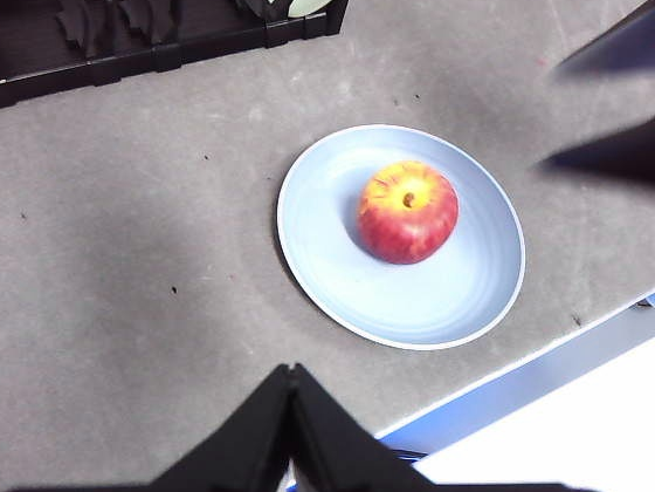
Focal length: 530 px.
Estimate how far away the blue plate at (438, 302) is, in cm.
40.7
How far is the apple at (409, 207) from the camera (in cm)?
39.2
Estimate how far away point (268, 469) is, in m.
0.091
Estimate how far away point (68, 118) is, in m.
0.431
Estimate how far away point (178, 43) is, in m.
0.458
